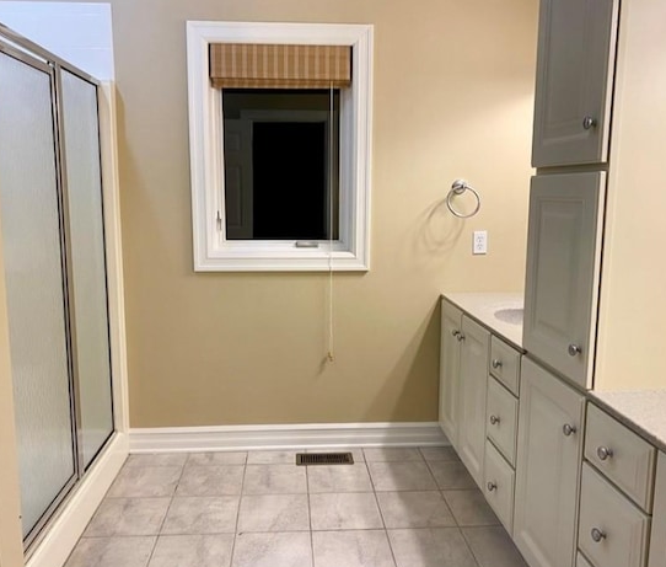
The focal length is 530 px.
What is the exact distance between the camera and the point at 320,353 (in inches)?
111

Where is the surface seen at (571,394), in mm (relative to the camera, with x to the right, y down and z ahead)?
(644, 299, 1431)

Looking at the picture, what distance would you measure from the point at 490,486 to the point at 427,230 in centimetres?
129

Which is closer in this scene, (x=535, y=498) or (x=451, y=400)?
(x=535, y=498)

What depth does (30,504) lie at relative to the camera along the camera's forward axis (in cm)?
182

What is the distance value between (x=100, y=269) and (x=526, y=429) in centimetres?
200

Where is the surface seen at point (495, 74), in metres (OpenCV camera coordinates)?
(0.82, -1.06, 2.70)

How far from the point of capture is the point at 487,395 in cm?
212

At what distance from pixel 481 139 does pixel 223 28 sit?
1.39 meters

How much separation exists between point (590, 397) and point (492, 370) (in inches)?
28.0

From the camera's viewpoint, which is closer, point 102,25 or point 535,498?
point 535,498

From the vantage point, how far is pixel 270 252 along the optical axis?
2740 mm

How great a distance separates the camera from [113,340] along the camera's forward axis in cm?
266

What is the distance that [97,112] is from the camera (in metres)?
2.50

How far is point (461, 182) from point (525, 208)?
0.38 m

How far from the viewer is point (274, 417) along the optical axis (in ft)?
9.35

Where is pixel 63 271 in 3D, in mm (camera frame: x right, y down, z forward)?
(-1080, -49, 2103)

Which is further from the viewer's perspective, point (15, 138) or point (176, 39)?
point (176, 39)

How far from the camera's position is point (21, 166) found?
178 centimetres

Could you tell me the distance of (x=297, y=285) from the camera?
9.05 ft

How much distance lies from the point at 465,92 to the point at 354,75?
57 centimetres
